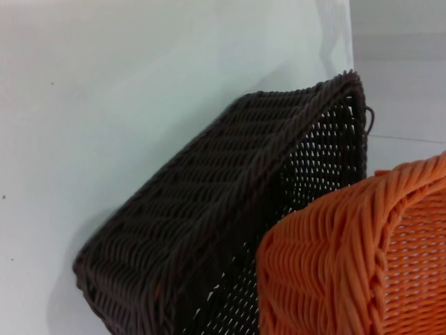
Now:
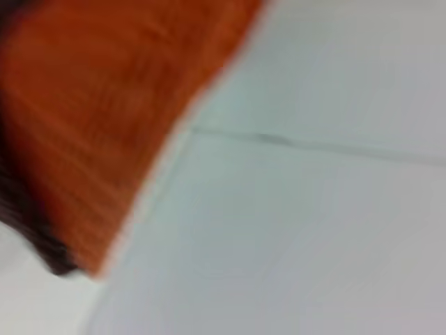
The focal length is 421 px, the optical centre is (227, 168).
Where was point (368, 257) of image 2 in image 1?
out of view
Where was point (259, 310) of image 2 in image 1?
out of view
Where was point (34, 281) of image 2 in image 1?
out of view
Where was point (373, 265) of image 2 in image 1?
out of view
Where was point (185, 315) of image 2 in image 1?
out of view
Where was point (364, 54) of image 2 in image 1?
out of view
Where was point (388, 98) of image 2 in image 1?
out of view
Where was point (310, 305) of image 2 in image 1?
out of view
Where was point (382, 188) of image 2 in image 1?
out of view
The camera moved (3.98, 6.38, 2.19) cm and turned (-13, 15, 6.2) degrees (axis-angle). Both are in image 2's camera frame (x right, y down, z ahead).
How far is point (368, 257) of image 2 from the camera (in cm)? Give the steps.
Same point in image 1: out of view, so can't triangulate
Estimated depth: about 48.5 cm
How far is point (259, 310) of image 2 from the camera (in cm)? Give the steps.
Same point in image 1: out of view, so can't triangulate
Estimated depth: about 48.5 cm
